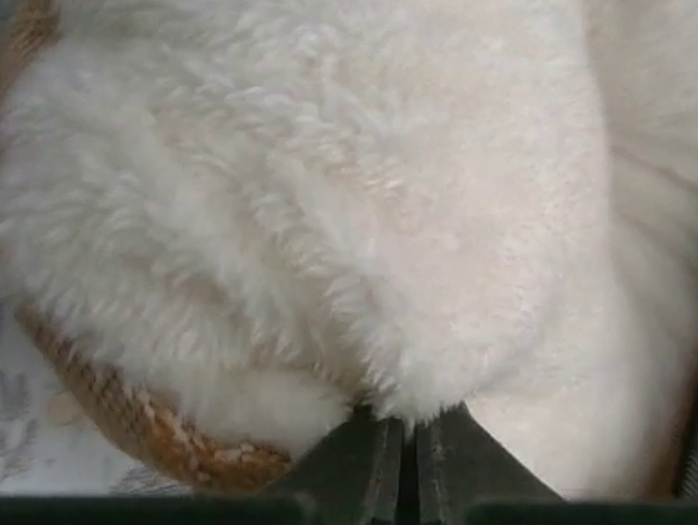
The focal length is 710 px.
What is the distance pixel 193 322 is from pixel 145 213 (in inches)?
0.68

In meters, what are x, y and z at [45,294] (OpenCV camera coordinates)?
(-0.044, 0.005, 0.107)

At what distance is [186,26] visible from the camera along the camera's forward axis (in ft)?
0.361

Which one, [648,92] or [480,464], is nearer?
[480,464]

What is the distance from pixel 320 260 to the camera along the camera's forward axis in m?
0.104

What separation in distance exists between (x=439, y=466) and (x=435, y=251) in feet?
0.120

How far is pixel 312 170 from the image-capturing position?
10.7cm

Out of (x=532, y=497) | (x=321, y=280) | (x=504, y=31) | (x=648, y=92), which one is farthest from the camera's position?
(x=648, y=92)

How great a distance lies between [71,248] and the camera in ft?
0.350

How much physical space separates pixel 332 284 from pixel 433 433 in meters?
0.026

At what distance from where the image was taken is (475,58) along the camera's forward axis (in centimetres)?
12.0

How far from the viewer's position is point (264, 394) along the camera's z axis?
108 millimetres

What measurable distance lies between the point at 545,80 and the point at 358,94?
0.136ft

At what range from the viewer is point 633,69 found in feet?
0.709

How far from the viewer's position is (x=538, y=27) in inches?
5.12

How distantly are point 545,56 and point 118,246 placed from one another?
8.2 centimetres

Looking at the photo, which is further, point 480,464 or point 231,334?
point 231,334

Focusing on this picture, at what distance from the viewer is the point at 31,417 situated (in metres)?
0.233

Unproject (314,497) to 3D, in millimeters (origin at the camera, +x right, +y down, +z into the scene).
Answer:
(-4, 25, 76)

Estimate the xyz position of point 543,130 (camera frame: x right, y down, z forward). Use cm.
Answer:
(3.6, -2.4, 12.8)

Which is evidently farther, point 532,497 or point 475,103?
point 475,103

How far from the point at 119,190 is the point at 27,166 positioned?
0.047ft

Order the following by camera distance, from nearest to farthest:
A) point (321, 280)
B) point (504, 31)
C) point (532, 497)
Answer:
point (532, 497) → point (321, 280) → point (504, 31)
